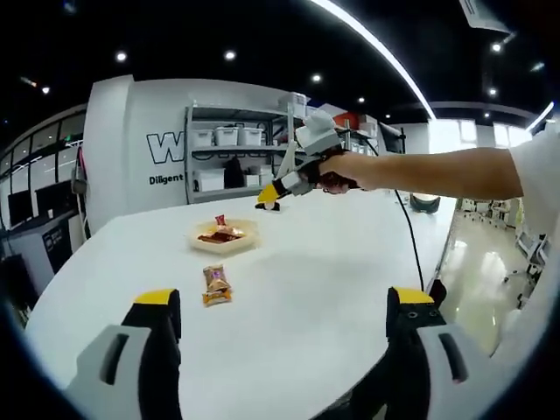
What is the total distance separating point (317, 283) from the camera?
0.307m

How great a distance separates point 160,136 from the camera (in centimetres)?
211.8

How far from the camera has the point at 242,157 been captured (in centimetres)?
290.9

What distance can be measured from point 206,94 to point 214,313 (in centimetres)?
315.9

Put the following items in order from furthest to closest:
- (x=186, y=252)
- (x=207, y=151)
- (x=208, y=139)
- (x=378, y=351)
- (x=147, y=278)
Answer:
(x=207, y=151)
(x=208, y=139)
(x=186, y=252)
(x=147, y=278)
(x=378, y=351)

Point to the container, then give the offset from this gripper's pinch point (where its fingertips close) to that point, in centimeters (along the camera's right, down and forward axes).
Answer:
[224, 237], offset (-15.0, 2.0, 32.8)

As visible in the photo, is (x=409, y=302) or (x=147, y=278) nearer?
(x=409, y=302)

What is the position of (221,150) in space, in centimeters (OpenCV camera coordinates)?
(-87.5, -82.9, 240.2)

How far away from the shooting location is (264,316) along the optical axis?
229 millimetres

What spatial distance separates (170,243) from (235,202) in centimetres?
66.4

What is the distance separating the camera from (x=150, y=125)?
78.01 inches

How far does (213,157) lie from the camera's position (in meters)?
2.655

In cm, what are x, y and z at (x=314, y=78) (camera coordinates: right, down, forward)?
(60.8, -263.8, 298.7)

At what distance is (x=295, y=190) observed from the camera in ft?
1.060

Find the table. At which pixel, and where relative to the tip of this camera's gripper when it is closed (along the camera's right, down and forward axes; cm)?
[332,288], offset (8.6, 8.3, 16.4)

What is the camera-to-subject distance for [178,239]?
516 millimetres

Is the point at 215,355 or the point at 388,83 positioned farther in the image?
the point at 388,83

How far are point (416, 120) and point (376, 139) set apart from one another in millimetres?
1494

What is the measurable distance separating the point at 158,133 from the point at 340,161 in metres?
2.846
